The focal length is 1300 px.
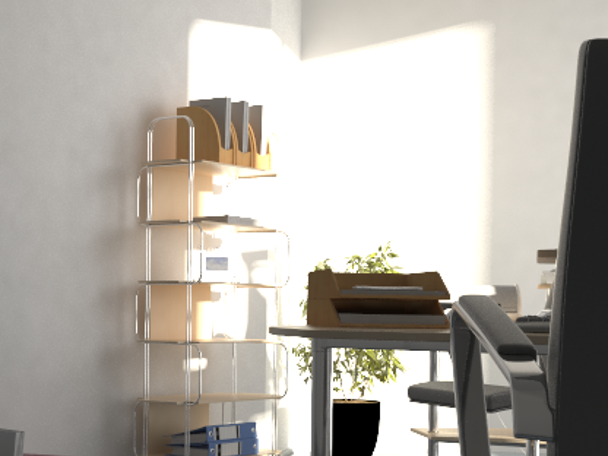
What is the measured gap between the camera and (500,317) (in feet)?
5.30

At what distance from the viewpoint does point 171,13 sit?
584 centimetres

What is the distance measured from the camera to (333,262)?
709cm

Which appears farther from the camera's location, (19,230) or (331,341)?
(19,230)

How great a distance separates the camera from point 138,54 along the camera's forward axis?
18.6 ft

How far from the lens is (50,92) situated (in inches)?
207

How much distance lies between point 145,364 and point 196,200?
0.82 meters

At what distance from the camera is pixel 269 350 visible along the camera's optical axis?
6.40 metres

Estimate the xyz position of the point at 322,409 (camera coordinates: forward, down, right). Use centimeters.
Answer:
(249, 35, 4)

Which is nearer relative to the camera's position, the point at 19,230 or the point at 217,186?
the point at 19,230

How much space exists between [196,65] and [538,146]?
2014mm

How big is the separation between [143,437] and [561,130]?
2889 millimetres

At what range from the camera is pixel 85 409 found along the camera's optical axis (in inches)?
211

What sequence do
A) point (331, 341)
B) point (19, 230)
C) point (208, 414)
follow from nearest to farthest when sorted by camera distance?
point (331, 341) → point (19, 230) → point (208, 414)

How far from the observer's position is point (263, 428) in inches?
247

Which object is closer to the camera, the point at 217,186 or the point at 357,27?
the point at 217,186

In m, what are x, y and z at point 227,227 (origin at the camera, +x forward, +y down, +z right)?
(5.62, 0.00, -0.33)

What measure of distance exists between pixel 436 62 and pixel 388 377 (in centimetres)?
177

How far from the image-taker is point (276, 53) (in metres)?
6.55

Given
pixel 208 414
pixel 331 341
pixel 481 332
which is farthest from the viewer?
pixel 208 414

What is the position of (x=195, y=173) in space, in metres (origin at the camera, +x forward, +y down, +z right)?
(5.79, -0.24, -0.48)

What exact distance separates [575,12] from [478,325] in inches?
221

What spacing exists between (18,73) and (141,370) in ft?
4.53
